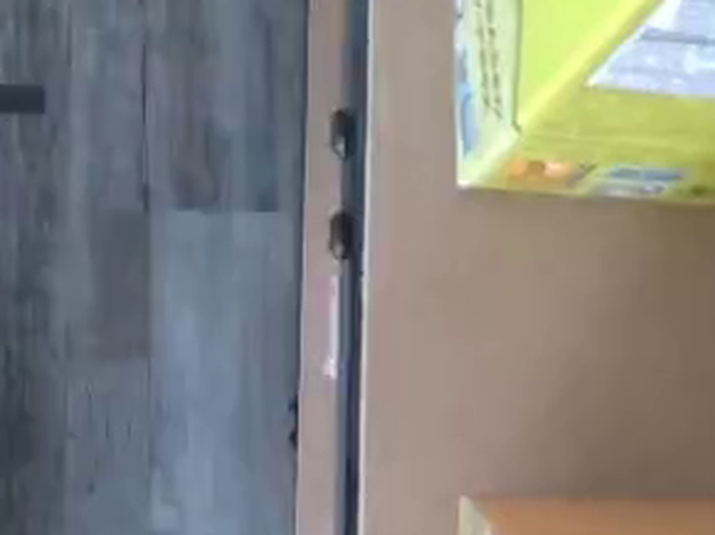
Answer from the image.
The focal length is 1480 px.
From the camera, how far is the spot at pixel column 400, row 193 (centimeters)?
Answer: roughly 27.0 centimeters
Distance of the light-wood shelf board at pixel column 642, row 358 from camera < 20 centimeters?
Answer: no
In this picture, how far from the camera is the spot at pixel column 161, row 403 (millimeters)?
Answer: roughly 967 millimeters
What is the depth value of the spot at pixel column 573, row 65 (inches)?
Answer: roughly 7.6 inches
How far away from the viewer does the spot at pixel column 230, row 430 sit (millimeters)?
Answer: roughly 966 millimeters
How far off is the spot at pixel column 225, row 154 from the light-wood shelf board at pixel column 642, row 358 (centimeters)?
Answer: roughly 74.6 centimeters
